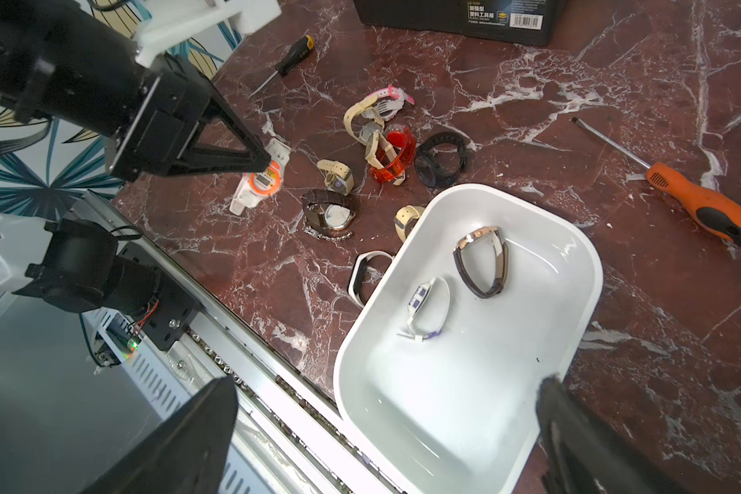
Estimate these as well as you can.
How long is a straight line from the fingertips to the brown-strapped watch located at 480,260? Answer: It's 27.6 centimeters.
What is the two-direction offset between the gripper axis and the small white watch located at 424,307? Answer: The alignment correction needed for the small white watch located at 424,307 in the gripper frame is 4.7 centimeters to the right and 14.9 centimeters down.
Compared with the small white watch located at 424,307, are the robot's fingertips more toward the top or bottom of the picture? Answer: The robot's fingertips are nearer the bottom of the picture than the small white watch located at 424,307.
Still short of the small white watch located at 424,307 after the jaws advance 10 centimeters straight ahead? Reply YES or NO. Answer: YES
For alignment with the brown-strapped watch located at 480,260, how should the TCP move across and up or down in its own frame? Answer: Move 11.0 centimeters to the right and 10.8 centimeters down.
